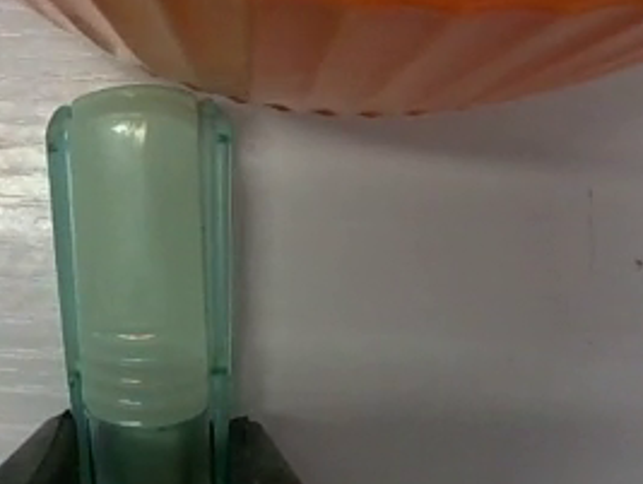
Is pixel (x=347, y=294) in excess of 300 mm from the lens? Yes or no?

No.

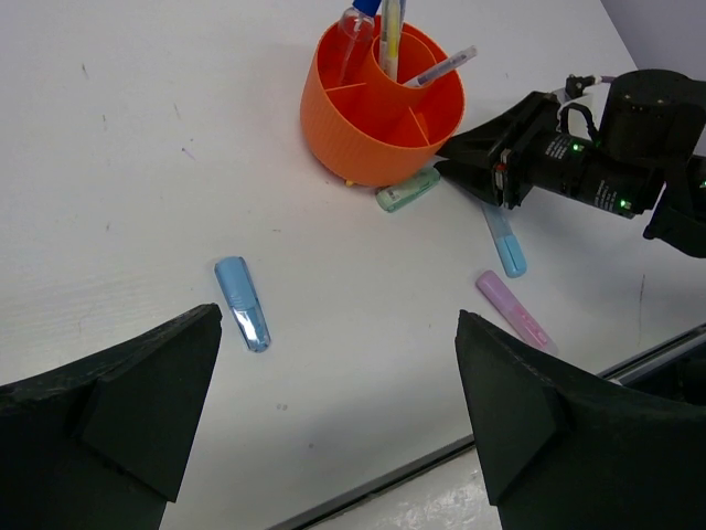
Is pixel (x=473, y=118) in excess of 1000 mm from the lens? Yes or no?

No.

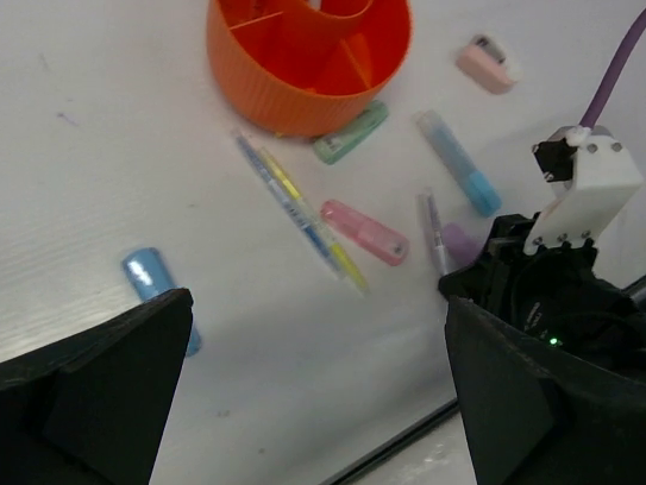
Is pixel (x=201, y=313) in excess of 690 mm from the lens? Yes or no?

No.

